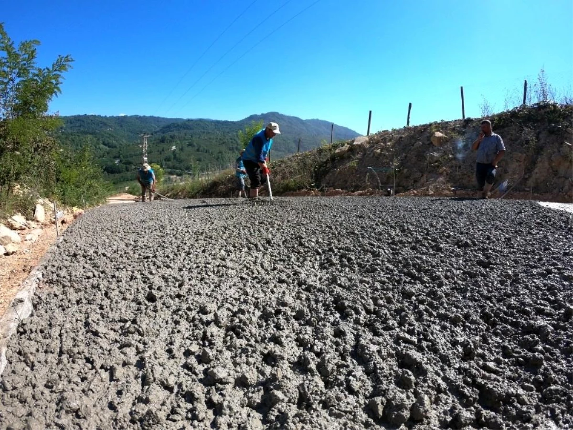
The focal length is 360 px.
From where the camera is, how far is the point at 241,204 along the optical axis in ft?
21.4

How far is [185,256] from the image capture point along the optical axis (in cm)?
351

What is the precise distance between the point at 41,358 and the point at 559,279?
3517 millimetres

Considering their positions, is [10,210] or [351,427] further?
[10,210]

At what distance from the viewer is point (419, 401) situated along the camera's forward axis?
1.70 m

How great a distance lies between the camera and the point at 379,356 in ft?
6.63

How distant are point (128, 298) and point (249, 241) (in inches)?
57.5

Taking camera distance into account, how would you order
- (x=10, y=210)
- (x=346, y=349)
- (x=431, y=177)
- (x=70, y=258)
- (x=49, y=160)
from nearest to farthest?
1. (x=346, y=349)
2. (x=70, y=258)
3. (x=10, y=210)
4. (x=49, y=160)
5. (x=431, y=177)

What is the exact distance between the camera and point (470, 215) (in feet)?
14.6

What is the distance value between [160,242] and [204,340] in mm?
2035

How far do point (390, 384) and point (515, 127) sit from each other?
43.1 ft

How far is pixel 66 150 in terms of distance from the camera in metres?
11.3

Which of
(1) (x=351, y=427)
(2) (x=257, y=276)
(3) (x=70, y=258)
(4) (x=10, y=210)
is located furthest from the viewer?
(4) (x=10, y=210)

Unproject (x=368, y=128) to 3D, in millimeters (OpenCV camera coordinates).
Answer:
(4129, -4345, 17875)

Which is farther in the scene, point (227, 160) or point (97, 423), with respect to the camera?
point (227, 160)

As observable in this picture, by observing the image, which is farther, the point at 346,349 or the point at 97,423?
the point at 346,349

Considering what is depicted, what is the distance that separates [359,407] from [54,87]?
9.16m

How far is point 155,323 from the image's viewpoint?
2383 millimetres

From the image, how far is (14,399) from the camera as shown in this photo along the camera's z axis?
179 cm

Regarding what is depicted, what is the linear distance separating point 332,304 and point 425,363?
29.5 inches

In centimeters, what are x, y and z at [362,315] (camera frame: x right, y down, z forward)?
(51, 67, 238)

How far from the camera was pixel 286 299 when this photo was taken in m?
2.61

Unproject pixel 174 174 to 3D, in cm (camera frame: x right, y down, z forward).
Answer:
(-2285, -829, 7244)
